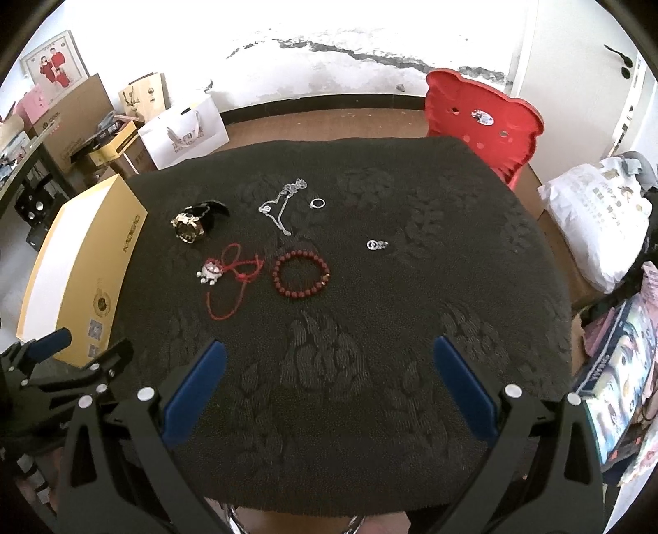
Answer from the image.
**What is the distance between the small silver earring at (376, 245) and the black patterned cloth at (411, 329), measured point to point?**
Approximately 111 mm.

**Camera-to-black patterned cloth at (411, 329) range?**
Approximately 254 mm.

**How far off is the spot at (323, 78) from whoever took this picture?**
Approximately 1184 mm.

**Measure how much further back the red plastic chair at (485, 119) is relative to the spot at (368, 418).**
Approximately 241 mm.

**How far into the scene is the small silver earring at (376, 245), counting from the camera?**
Approximately 308 mm.

**Distance, the red plastic chair at (485, 119) to the spot at (323, 78)?**
Approximately 1137 mm.

**Is the spot at (364, 117) in front of the spot at (213, 127), as seen from the camera? Answer yes or no.**
No.

